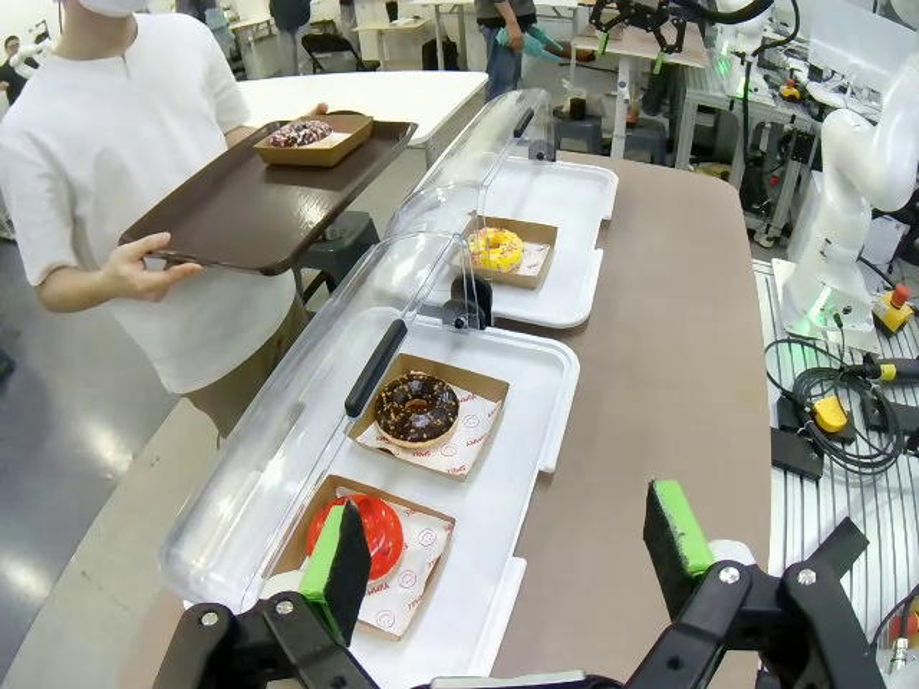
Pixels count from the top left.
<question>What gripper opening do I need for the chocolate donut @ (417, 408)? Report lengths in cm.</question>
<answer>9.0 cm</answer>
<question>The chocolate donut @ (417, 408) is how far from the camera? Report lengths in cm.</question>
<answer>56.2 cm</answer>
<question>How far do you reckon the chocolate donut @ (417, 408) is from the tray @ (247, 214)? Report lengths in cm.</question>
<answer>29.5 cm</answer>
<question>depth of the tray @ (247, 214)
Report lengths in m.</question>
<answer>0.550 m</answer>
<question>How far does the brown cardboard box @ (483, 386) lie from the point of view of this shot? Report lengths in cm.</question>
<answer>59.3 cm</answer>
